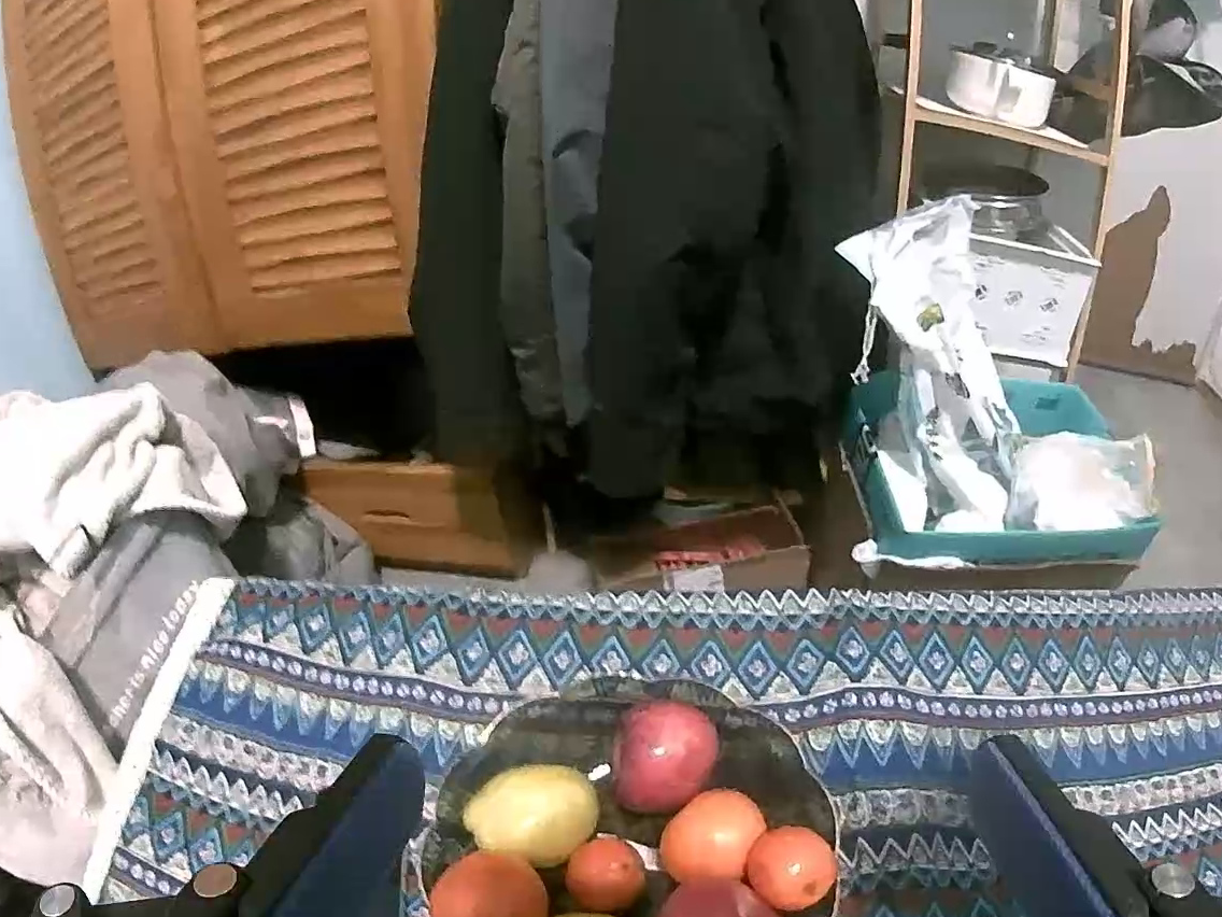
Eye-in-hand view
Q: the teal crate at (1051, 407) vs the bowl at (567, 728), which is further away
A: The teal crate.
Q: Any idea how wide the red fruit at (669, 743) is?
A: It measures about 6.1 cm.
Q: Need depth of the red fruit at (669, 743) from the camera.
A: Roughly 36.9 cm from the viewpoint.
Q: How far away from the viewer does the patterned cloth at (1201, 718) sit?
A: I'd say 43.6 cm.
